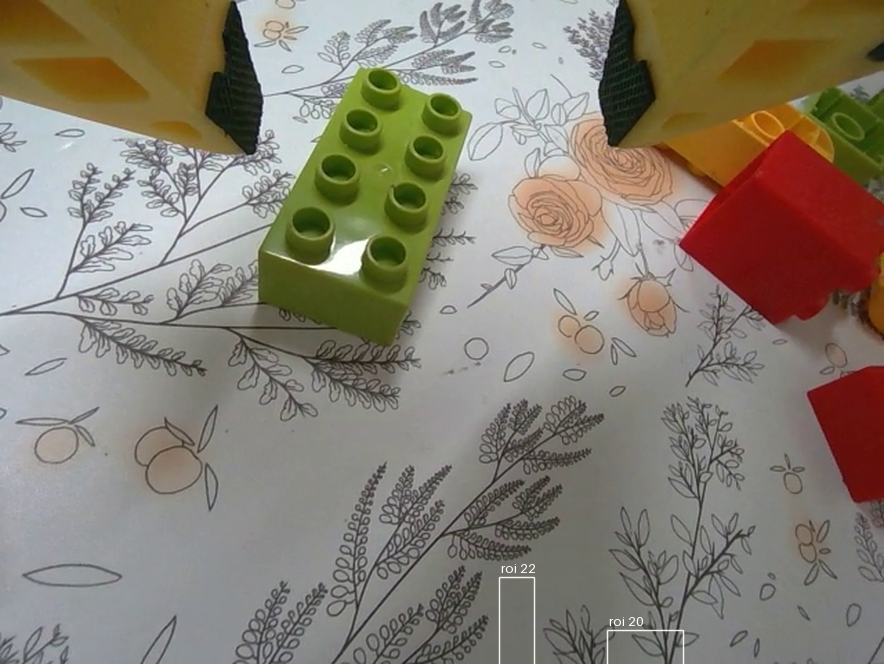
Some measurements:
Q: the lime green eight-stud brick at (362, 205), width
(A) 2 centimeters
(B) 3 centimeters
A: (B) 3 centimeters
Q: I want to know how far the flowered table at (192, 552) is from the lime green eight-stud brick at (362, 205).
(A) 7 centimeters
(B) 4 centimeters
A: (A) 7 centimeters
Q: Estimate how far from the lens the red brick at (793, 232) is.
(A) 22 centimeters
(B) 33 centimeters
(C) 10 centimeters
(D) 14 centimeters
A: (D) 14 centimeters
